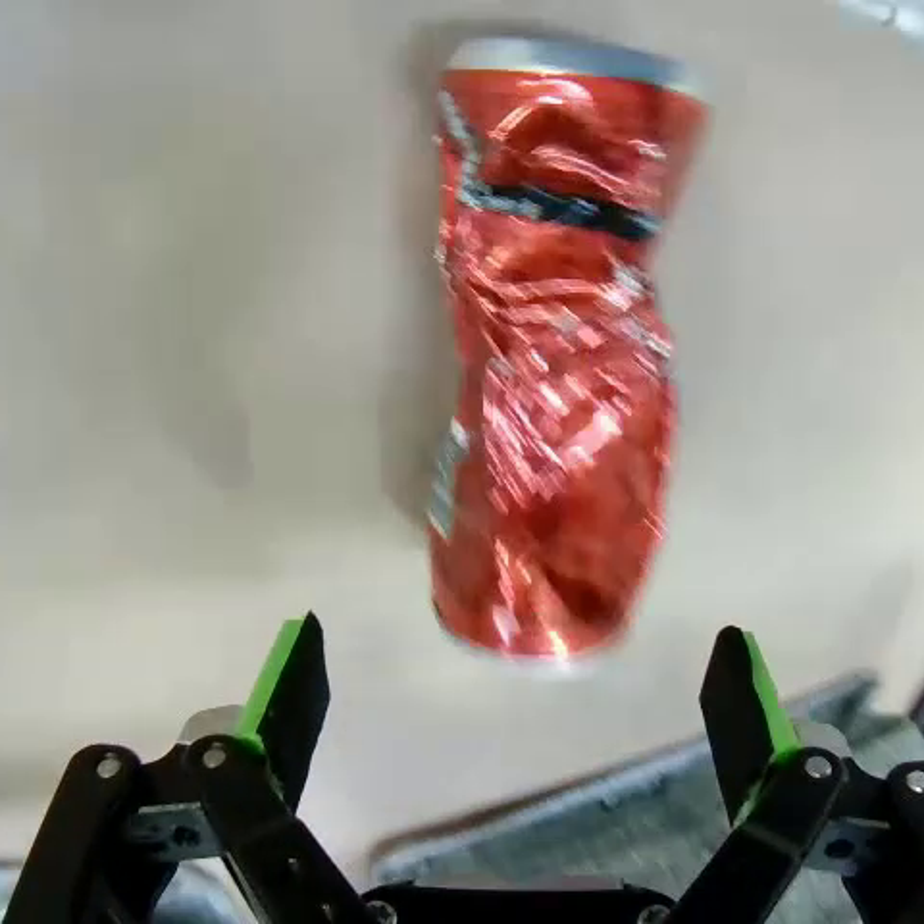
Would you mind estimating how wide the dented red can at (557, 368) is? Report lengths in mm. Approx. 41 millimeters.
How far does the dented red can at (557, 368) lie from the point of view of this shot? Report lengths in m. Approx. 0.122 meters.
